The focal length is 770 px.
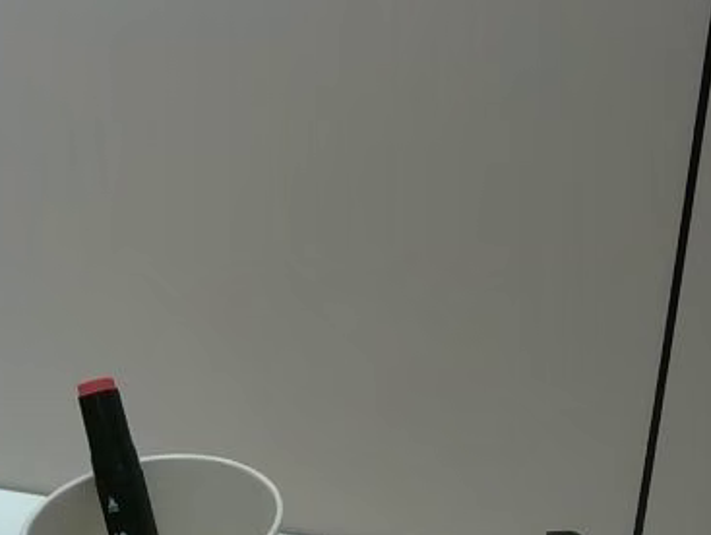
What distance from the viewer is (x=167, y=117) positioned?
386 millimetres

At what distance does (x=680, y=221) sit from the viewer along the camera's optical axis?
33.2 centimetres

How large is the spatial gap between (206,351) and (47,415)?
11.9 cm

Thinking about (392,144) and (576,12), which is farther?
(392,144)

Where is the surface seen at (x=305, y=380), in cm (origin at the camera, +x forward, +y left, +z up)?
(40.6, 2.7, -6.1)

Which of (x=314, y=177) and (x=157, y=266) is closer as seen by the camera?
(x=314, y=177)

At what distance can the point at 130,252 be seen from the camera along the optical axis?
16.24 inches

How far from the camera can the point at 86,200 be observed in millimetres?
411

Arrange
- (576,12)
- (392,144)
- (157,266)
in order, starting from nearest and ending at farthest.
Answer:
(576,12) → (392,144) → (157,266)

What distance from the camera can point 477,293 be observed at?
0.366m

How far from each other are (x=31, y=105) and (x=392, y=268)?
8.05 inches

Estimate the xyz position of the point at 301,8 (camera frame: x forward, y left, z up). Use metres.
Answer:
(0.354, 0.024, 0.115)

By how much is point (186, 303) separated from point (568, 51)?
22.7 cm

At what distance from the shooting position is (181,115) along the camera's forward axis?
0.383 m

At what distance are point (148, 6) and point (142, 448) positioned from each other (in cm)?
24.3

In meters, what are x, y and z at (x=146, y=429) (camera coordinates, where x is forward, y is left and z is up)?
(0.442, 0.122, -0.095)

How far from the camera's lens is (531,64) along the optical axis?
33.3 cm

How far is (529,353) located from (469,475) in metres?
0.077

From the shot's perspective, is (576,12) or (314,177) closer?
(576,12)

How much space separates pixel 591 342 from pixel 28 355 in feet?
1.044

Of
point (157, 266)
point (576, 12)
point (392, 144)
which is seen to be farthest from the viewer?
point (157, 266)

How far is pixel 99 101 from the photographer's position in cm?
39.3

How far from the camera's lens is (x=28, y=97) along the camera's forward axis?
1.322 ft
